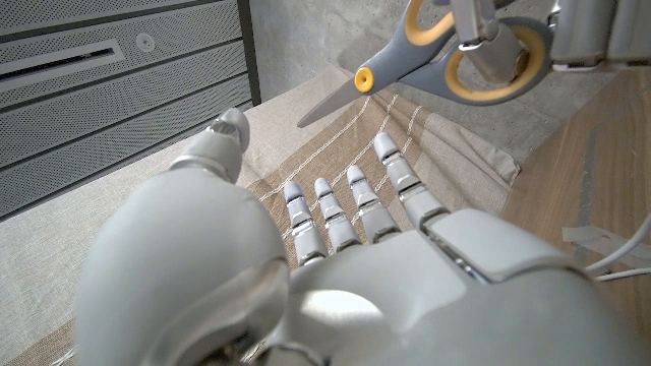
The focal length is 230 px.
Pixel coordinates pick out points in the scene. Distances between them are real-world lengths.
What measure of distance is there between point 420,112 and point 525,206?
49.4 cm

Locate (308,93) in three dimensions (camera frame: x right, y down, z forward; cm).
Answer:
(-4.8, -35.7, 91.6)

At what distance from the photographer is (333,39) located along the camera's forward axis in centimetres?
106.8

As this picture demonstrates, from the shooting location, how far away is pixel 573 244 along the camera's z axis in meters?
0.321

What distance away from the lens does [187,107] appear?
1.343 metres

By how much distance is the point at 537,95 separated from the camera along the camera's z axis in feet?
2.257

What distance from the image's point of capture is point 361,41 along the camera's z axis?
97.6 cm

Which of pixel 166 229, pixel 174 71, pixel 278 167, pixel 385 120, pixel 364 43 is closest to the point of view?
pixel 166 229

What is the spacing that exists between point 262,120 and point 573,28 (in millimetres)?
768

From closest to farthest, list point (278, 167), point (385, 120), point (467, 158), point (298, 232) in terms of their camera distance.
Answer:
1. point (298, 232)
2. point (278, 167)
3. point (467, 158)
4. point (385, 120)

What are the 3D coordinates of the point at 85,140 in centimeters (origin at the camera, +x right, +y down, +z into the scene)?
(-113.0, -21.2, 108.9)

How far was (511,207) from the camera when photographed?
621 mm

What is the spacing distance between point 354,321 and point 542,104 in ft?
3.155

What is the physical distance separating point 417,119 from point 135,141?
4.725 feet

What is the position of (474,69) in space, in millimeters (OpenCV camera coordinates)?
(517, -368, 760)

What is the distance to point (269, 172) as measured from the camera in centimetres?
65.8

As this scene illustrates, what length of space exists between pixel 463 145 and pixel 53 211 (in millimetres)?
1162

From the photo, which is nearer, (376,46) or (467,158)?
(467,158)

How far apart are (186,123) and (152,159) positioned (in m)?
0.884

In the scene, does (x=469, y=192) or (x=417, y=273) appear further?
(x=469, y=192)

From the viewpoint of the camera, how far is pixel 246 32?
1.374 metres

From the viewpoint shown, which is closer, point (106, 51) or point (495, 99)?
point (495, 99)

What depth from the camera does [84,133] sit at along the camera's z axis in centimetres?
107.2
